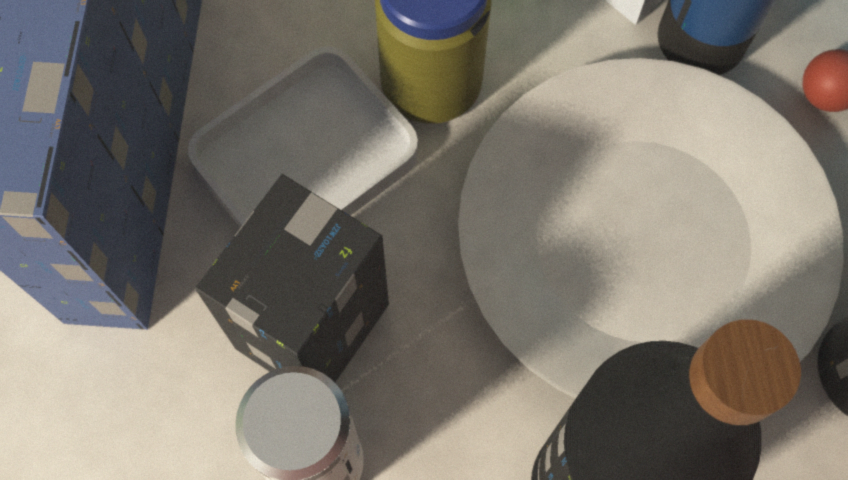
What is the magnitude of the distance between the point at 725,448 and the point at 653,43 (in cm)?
38.7

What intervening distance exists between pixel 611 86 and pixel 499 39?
8.4cm

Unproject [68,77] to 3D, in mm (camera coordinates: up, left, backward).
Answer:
(74, 163, -483)

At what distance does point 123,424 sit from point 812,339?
404mm

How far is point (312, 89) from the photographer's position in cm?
69.0

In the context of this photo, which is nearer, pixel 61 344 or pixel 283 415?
pixel 283 415

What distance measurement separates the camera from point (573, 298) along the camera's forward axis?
0.641m

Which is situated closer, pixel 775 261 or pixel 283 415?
pixel 283 415

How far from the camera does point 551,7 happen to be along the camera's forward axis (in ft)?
2.346

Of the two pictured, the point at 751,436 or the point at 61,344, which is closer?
the point at 751,436

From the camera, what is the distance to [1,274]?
25.54 inches

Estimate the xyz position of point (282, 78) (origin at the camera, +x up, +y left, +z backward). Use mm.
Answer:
(103, 90, -674)

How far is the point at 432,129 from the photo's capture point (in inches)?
26.91

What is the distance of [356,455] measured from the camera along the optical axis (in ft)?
1.798

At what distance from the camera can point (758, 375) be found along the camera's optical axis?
0.323 meters

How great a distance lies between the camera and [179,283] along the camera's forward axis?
64.7 centimetres

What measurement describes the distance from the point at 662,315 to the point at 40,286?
1.171ft
